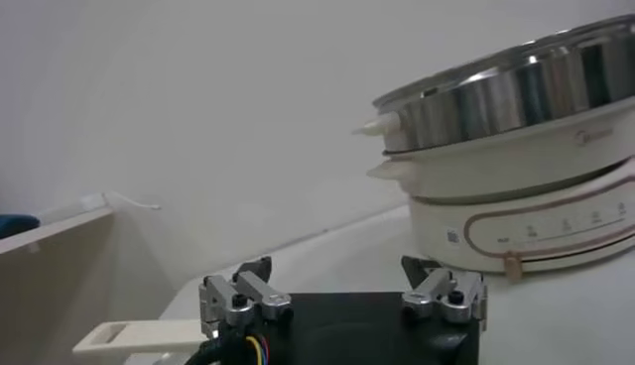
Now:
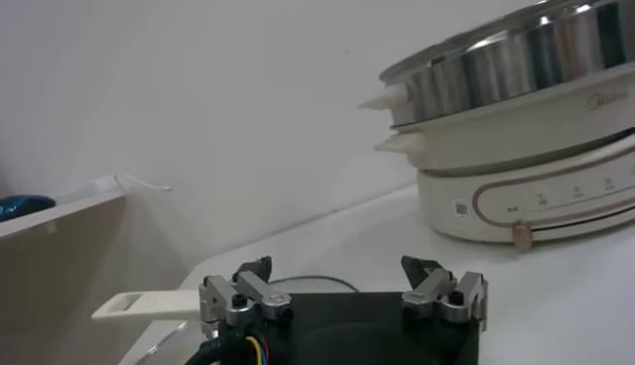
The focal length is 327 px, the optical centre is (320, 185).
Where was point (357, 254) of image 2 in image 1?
[349, 279]
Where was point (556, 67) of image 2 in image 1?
[544, 105]
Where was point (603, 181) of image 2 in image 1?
[591, 214]
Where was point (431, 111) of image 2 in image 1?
[423, 141]
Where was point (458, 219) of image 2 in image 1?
[450, 248]
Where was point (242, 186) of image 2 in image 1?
[233, 206]
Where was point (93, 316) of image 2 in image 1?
[75, 349]
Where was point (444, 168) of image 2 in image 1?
[435, 196]
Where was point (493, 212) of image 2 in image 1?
[484, 242]
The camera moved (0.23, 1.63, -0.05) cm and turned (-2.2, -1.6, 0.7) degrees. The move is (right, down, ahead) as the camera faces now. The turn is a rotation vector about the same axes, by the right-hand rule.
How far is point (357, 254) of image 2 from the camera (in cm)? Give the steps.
Match in image 1: (349, 279)
Lens distortion: small
Corrected for the turn = (349, 279) rotated by (2.2, 1.6, -0.7) degrees = (359, 265)
Shift in y = 265 - 254 = 11 px
Pixels from centre = 265 - 185 = 80 px
Depth = (focal length * move down - pixels from centre * move ahead) / shift = (327 * 1.63 - 80 * (-0.05)) / 11 = (533.01 - (-4)) / 11 = 537.01 / 11 = 48.8 cm
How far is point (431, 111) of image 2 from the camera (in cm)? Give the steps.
Match in image 1: (423, 141)
Lens distortion: small
Corrected for the turn = (423, 141) rotated by (2.2, 1.6, -0.7) degrees = (433, 126)
Shift in y = 126 - 111 = 15 px
Pixels from centre = 126 - 185 = -59 px
Depth = (focal length * move down - pixels from centre * move ahead) / shift = (327 * 1.63 - (-59) * (-0.05)) / 15 = (533.01 - 2.95) / 15 = 530.06 / 15 = 35.3 cm
